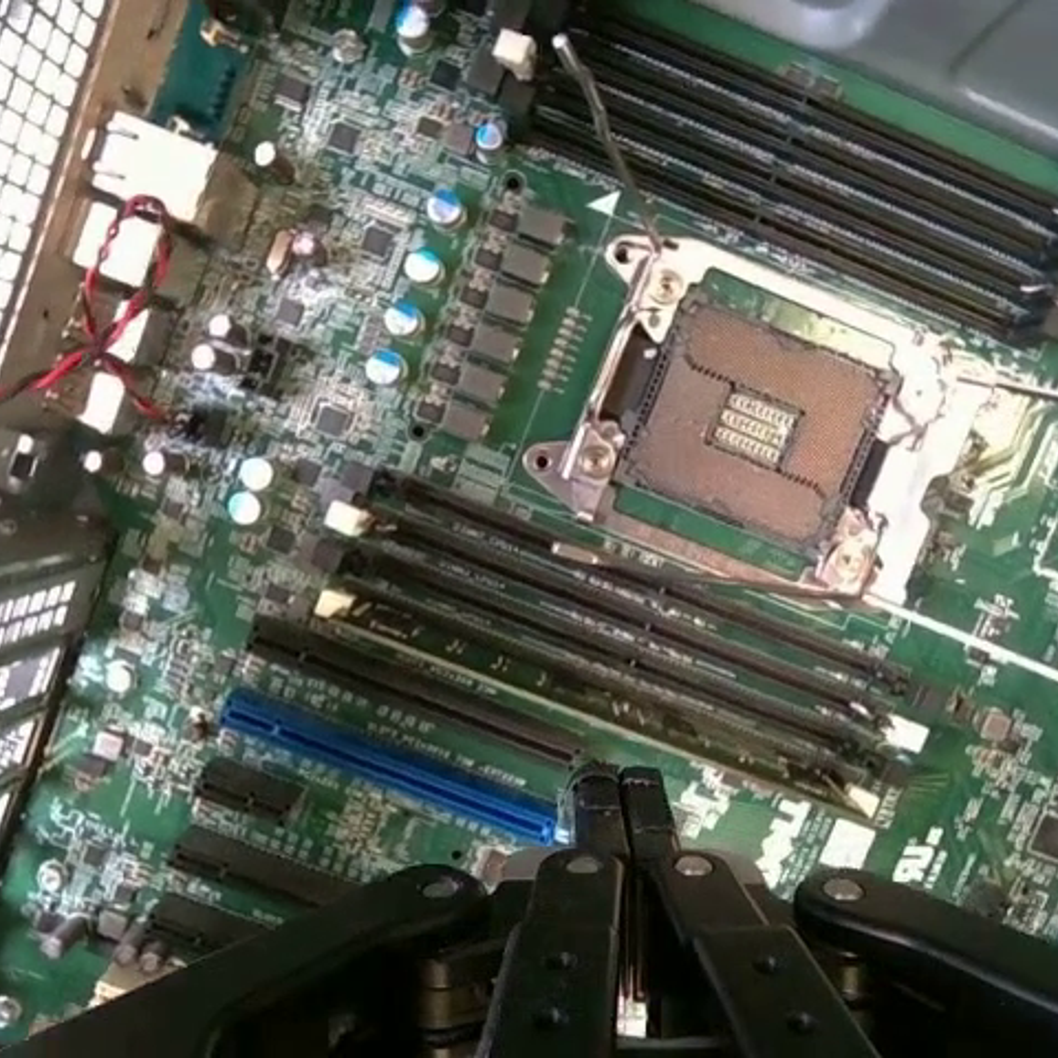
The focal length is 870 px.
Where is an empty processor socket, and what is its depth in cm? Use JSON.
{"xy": [746, 430], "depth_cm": 22.1}
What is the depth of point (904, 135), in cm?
21.1
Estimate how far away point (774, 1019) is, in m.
0.074
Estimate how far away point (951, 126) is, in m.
0.213
